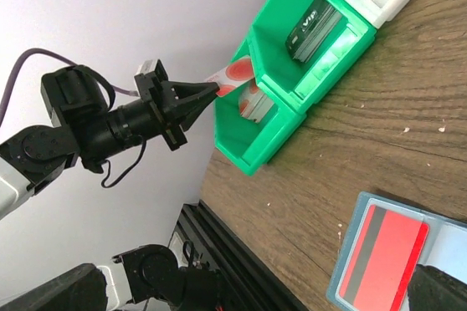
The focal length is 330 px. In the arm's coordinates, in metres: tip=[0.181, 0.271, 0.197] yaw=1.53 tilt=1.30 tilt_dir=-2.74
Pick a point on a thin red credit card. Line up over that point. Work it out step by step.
Thin red credit card: pixel (390, 242)
Spot straight below the gripper: right of the image
Gap right in the image ≈ -0.066 m
Gap up in the image ≈ 0.075 m
Image right, in the arm's axes = (cos(yaw), sin(yaw)) = (cos(1.53), sin(1.53)) = (0.041, 0.999)
Image up, in the arm's axes = (-sin(yaw), cos(yaw)) = (-0.999, 0.041)
Move = gap right * image right + gap up * image up = -0.066 * (0.041, 0.999) + 0.075 * (-0.999, 0.041) = (-0.078, -0.063) m
Goal = tip + move = (0.181, 0.271) + (-0.078, -0.063) = (0.103, 0.208) m
Distance to move = sqrt((-0.078)^2 + (-0.063)^2) = 0.100 m
Already lined up (within 0.02 m)? 0.100 >= 0.02, so no
